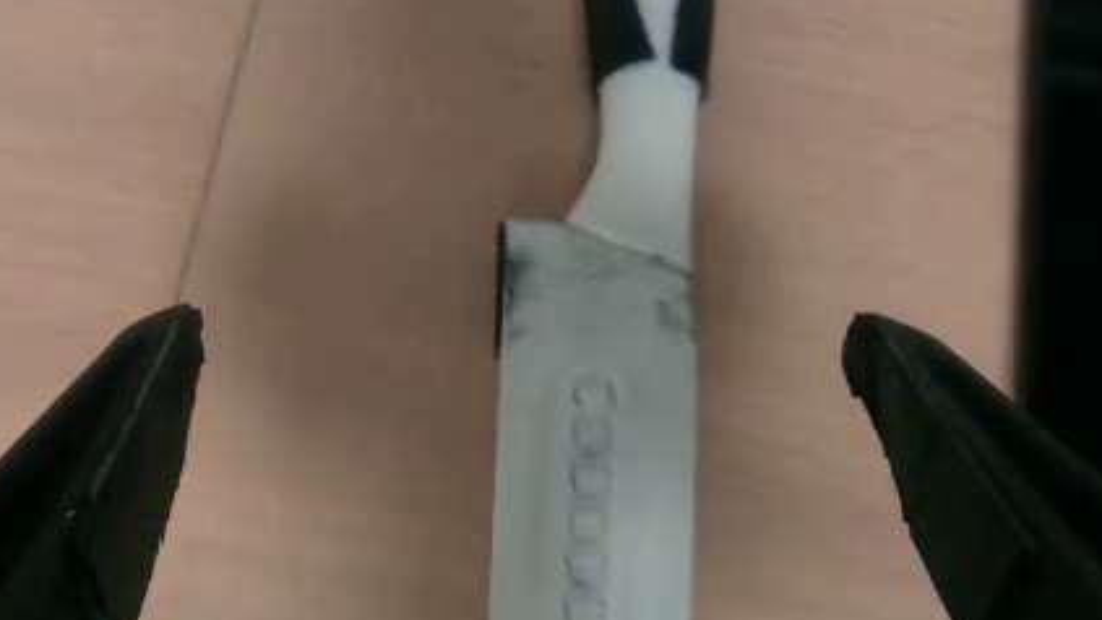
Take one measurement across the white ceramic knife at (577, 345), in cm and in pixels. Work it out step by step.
Actual size ≈ 4.4 cm
Endpoints: (500, 343), (696, 349)
Size in pixels = sqrt((696 - 500)^2 + (349 - 343)^2) = 196 px
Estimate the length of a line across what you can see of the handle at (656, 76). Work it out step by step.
Actual size ≈ 2.8 cm
Endpoints: (595, 73), (707, 80)
Size in pixels = sqrt((707 - 595)^2 + (80 - 73)^2) = 112 px
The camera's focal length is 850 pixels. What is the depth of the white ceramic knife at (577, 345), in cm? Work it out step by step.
Distance from the camera = focal length * actual size / size in pixels = 850 * 4.4 / 196 = 19.1 cm
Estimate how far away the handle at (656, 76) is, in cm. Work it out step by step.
Distance from the camera = focal length * actual size / size in pixels = 850 * 2.8 / 112 = 21.2 cm
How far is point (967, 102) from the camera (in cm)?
22.1
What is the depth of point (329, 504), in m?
0.196
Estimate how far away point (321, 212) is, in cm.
21.3
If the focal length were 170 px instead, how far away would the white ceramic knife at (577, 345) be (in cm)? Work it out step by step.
Distance from the camera = focal length * actual size / size in pixels = 170 * 4.4 / 196 = 3.8 cm
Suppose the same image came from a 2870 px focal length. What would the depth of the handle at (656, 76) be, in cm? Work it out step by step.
Distance from the camera = focal length * actual size / size in pixels = 2870 * 2.8 / 112 = 71.7 cm
